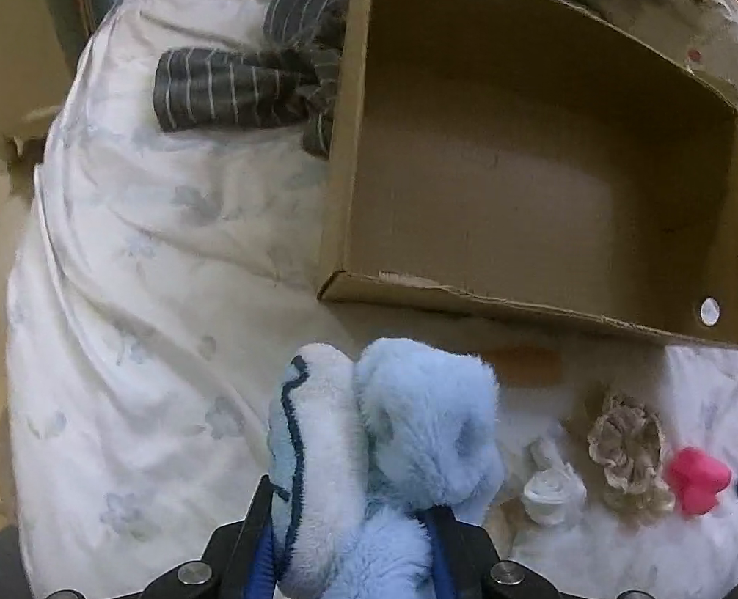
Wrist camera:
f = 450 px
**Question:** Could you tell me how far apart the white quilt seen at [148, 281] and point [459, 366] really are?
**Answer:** ~0.203 metres.

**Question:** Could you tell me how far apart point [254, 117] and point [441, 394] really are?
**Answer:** ~0.282 metres.

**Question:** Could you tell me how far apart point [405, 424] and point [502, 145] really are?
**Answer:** ~0.267 metres.

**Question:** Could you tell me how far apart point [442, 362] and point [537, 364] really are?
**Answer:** ~0.186 metres.

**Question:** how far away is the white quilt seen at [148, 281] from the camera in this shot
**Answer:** ~0.239 metres.

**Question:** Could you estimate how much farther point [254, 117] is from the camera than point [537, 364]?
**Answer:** ~0.044 metres.

